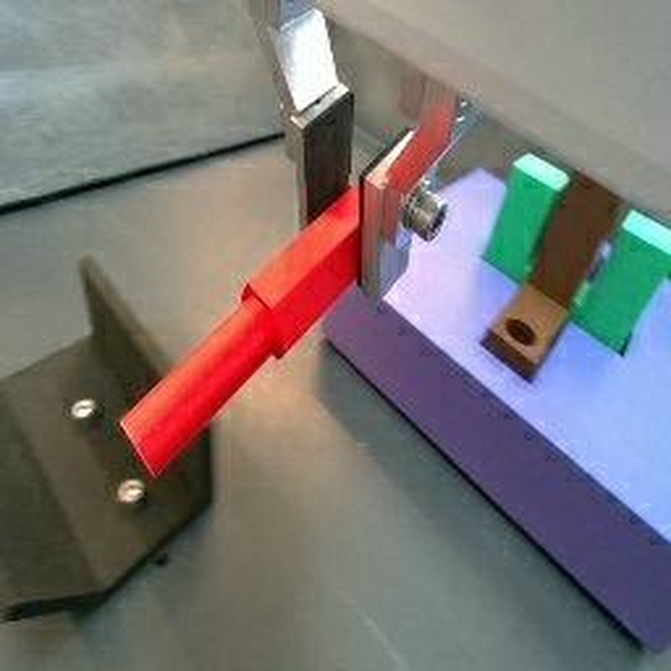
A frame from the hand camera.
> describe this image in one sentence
A metal gripper holds a red peg-like part above a grey surface, with a black bracket on one side and a purple base carrying green and brown parts on the other.
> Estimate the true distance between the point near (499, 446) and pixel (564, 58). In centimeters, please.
19.1cm
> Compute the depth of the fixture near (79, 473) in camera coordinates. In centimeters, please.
20.1cm
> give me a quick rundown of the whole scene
A gripper is holding a red part with a square section and a rounded end over a grey work surface. On the left is a black angled bracket with two shiny screws. On the right is a purple base with two green blocks and a brown part with a hole in it.
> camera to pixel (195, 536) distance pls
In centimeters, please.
20.0cm
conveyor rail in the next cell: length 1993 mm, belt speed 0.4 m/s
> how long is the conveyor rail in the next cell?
1993 mm
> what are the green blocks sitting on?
The green blocks are on the purple base.
